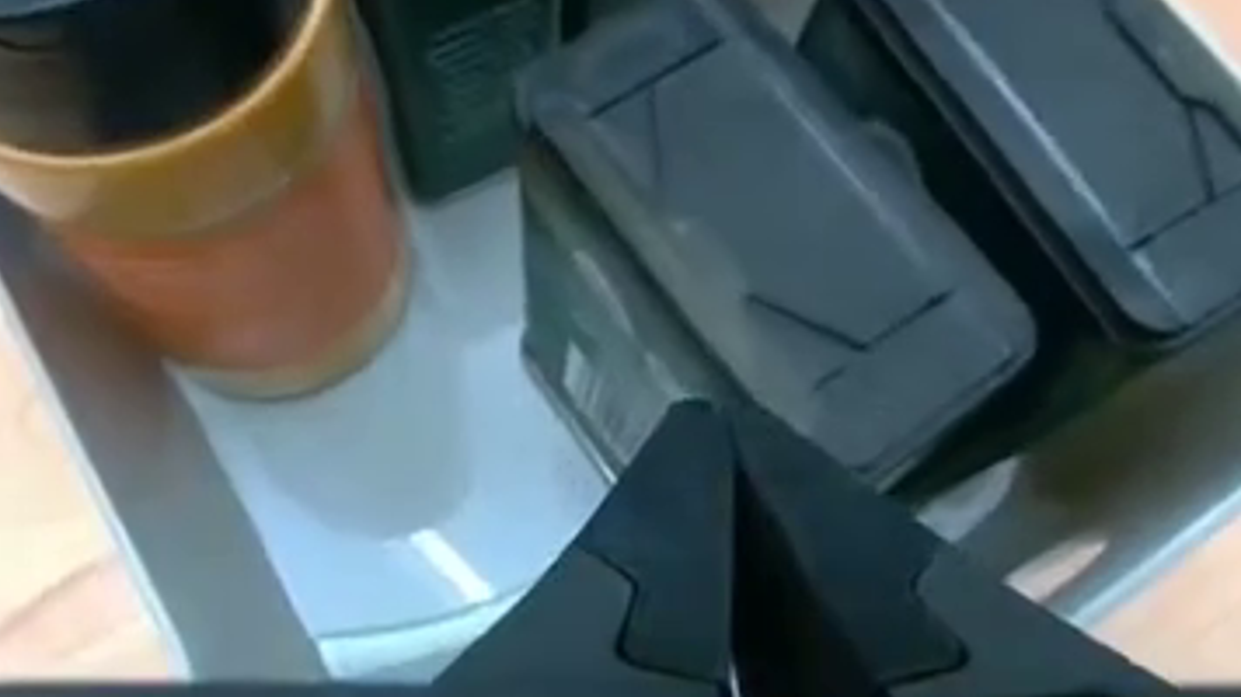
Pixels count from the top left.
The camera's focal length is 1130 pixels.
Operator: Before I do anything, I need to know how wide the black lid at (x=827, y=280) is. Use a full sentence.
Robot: A grasp on the black lid at (x=827, y=280) requires a jaw opening of about 2.9 centimetres.
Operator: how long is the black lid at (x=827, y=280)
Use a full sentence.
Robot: The maximum extent of the black lid at (x=827, y=280) is roughly 5.7 centimetres.
